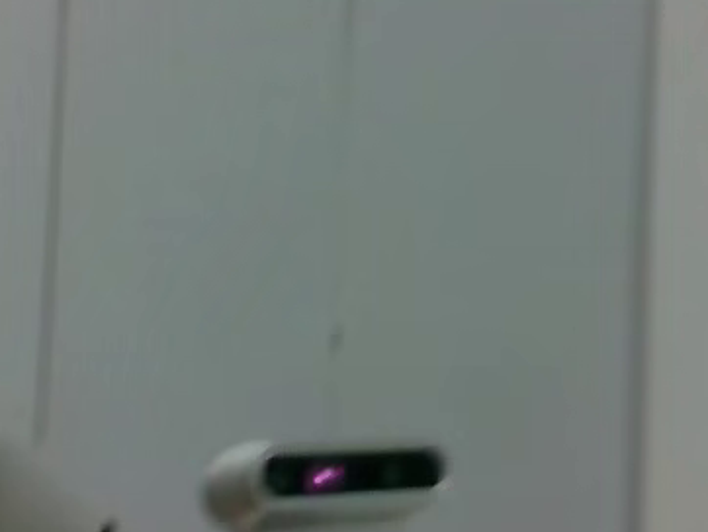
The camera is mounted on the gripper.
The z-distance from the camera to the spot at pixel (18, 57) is 1.437 meters.
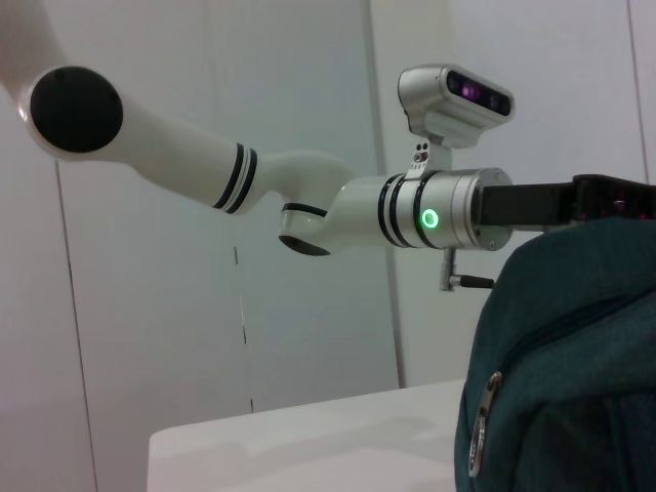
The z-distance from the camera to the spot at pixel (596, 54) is 0.755 meters.
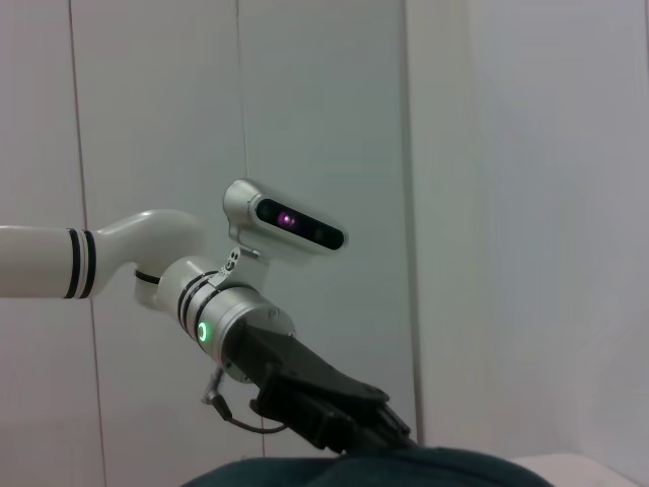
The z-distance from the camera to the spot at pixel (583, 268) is 0.728 meters.
